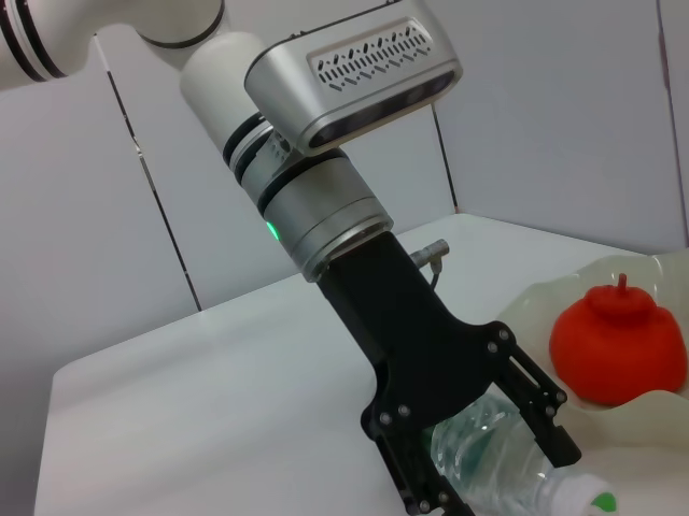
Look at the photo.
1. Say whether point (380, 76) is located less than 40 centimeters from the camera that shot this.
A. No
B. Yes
B
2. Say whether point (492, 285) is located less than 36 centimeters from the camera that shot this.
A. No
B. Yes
A
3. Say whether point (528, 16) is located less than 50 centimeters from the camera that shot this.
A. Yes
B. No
B
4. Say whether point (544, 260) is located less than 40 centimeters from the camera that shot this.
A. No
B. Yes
A
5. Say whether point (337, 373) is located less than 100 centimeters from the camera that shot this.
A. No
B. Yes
B
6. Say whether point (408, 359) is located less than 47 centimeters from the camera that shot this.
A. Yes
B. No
A
